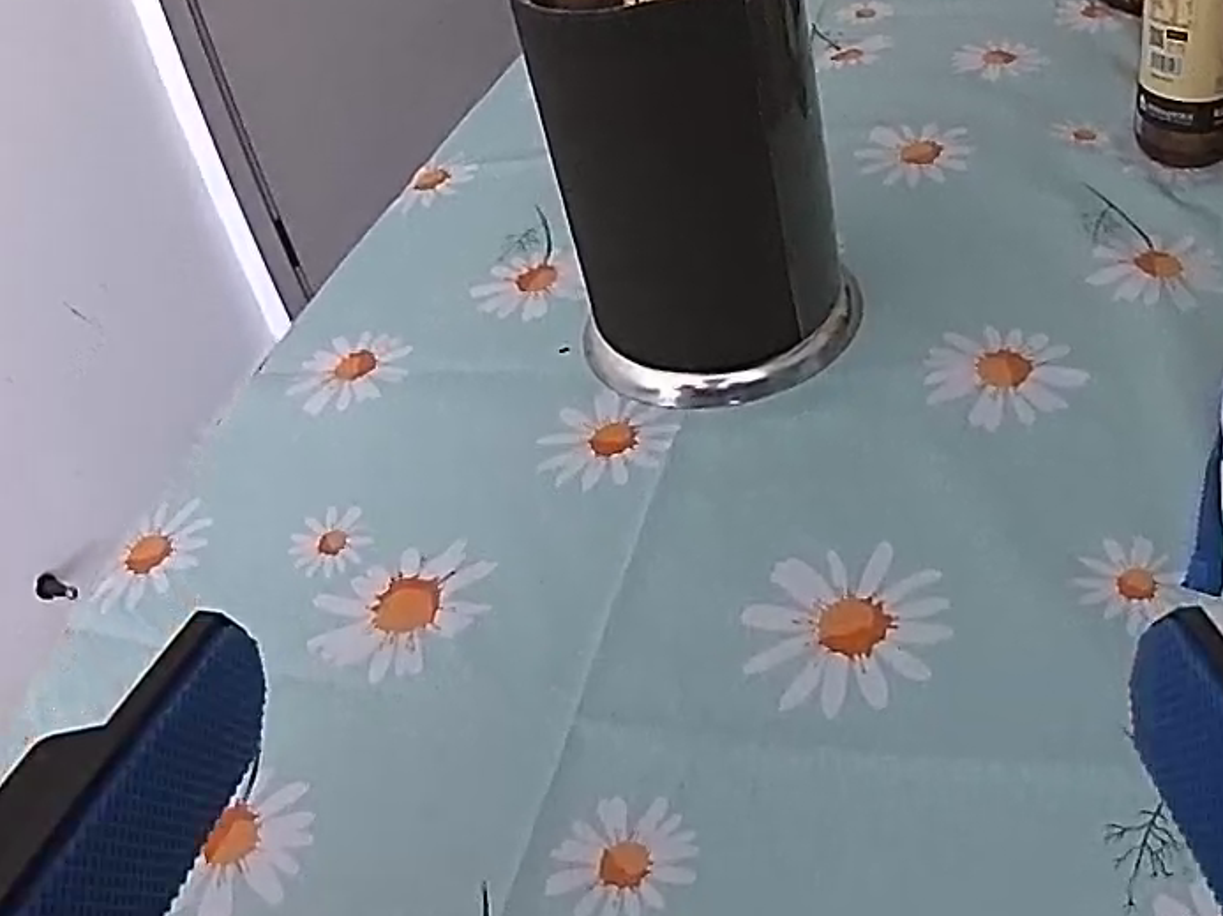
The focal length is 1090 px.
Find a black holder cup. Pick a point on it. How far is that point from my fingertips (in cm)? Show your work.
Where the fingertips would meet: pixel (698, 626), depth ~ 12.9 cm
Black holder cup: pixel (678, 106), depth ~ 35.9 cm
Forward = object depth - fingertip depth = 35.9 - 12.9 = 23.0 cm
Right of the fingertips ~ -0.5 cm
Down from the fingertips ~ -11.0 cm
Straight-line distance = sqrt(forward**2 + right**2 + down**2) = sqrt(23.0**2 + (-0.5)**2 + (-11.0)**2) = 25.5 cm
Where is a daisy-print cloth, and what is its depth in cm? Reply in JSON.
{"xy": [697, 870], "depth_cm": 26.6}
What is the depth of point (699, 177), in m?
0.376
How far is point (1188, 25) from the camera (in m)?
0.461
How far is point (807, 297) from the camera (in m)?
0.422
